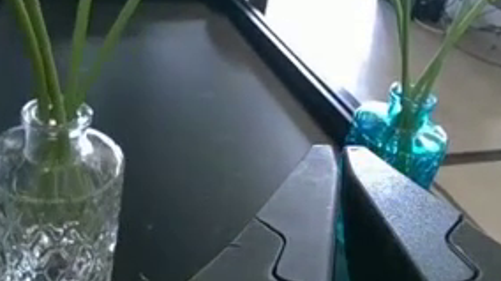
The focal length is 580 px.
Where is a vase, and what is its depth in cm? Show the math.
Position in the image: (394, 128)
Edges: (361, 104), (444, 151)
Size in pixels = sqrt((444 - 361)^2 + (151 - 104)^2) = 95 px
Real size: about 6.1 cm
Distance from the camera = focal length * real size / size in pixels = 580 * 6.1 / 95 = 37.2 cm
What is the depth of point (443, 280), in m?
0.060
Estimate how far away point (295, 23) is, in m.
3.073
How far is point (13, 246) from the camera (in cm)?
25.4
